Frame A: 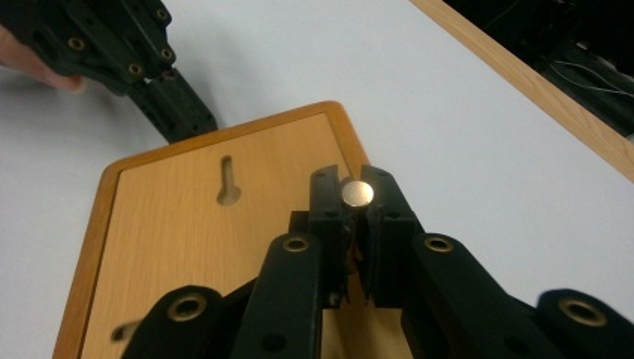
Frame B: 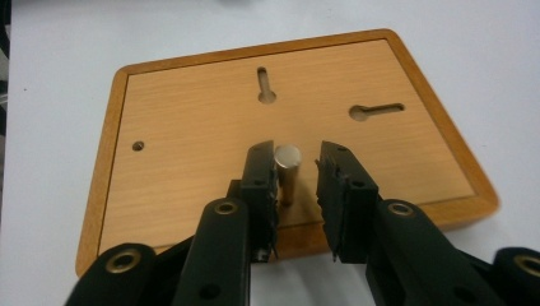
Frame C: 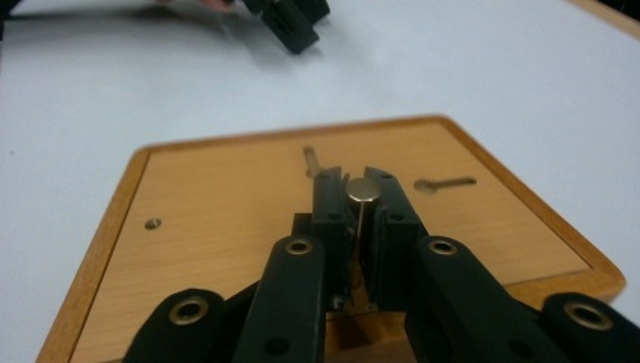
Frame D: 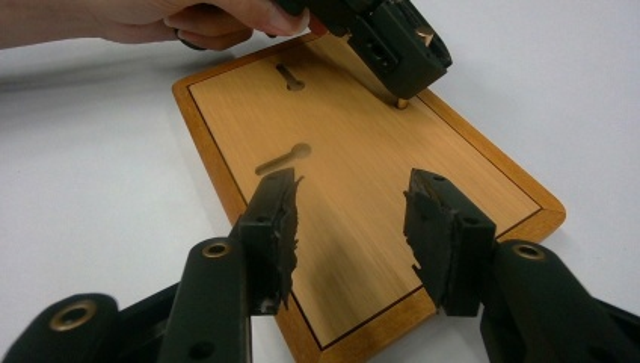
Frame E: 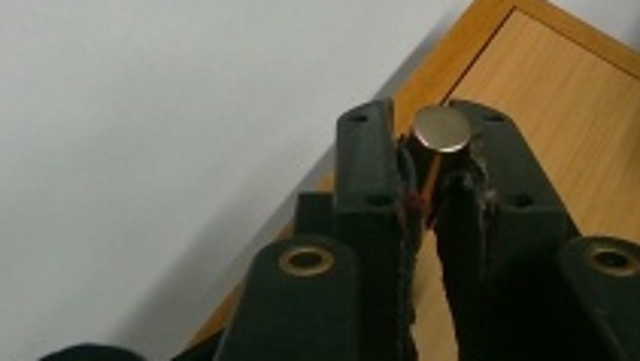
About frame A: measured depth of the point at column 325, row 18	33.5 centimeters
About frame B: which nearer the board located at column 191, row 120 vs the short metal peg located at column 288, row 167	the short metal peg
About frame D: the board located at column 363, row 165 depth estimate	15.1 centimeters
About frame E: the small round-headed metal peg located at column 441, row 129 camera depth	7.6 centimeters
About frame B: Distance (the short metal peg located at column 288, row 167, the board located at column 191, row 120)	8.2 centimeters
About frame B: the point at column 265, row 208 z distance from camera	7.3 centimeters
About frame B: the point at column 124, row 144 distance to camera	14.0 centimeters
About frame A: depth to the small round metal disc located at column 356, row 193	9.0 centimeters
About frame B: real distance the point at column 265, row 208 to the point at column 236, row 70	10.9 centimeters
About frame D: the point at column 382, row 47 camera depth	13.8 centimeters
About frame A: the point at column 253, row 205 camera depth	11.7 centimeters
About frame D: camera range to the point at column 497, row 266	6.6 centimeters
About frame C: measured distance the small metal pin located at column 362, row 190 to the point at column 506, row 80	22.5 centimeters
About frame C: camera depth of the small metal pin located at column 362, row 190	8.9 centimeters
